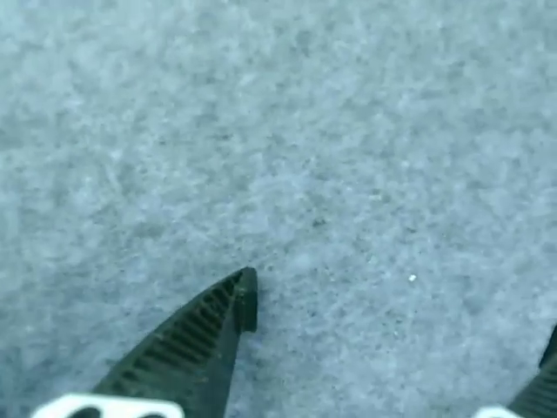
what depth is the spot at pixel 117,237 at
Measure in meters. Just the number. 0.119
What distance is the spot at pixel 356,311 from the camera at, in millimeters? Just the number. 121
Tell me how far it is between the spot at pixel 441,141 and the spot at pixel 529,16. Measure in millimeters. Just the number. 48
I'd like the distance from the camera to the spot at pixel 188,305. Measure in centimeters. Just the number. 10.3
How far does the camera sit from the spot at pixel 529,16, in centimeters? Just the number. 12.2
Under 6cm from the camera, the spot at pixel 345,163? no
